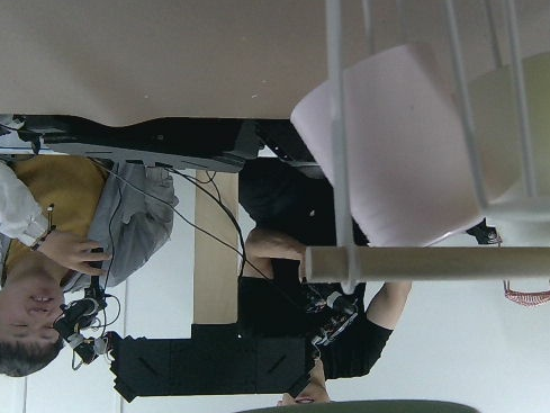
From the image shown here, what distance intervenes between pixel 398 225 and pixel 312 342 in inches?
41.28

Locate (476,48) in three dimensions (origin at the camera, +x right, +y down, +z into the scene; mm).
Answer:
(157, -123, 399)

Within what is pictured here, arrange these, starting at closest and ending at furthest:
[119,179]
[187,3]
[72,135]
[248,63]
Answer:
[187,3] < [248,63] < [72,135] < [119,179]

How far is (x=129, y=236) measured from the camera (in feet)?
5.60

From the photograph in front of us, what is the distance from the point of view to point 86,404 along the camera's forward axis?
2408mm

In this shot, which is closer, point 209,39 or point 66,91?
point 209,39

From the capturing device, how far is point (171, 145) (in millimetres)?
641

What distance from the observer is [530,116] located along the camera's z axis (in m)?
0.23

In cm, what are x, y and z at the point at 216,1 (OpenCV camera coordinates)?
(-3.8, -13.2, 33.9)

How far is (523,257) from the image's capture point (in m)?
0.19

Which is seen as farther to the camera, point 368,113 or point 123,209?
point 123,209

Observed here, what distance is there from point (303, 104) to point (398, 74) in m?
0.05

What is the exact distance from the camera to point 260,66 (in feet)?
1.46

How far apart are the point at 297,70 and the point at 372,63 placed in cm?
24.4

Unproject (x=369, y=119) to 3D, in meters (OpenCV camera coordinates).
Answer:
(0.040, -0.037, 0.220)

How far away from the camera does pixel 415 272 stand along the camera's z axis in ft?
0.61

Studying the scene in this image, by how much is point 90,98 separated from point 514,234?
0.43 m

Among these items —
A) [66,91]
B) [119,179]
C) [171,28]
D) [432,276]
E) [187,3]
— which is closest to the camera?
[432,276]

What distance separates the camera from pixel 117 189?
1.64m

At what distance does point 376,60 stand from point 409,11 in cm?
15.4

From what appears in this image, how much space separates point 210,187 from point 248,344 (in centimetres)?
35.9

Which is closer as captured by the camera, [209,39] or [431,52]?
[431,52]

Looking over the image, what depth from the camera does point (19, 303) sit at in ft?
4.43
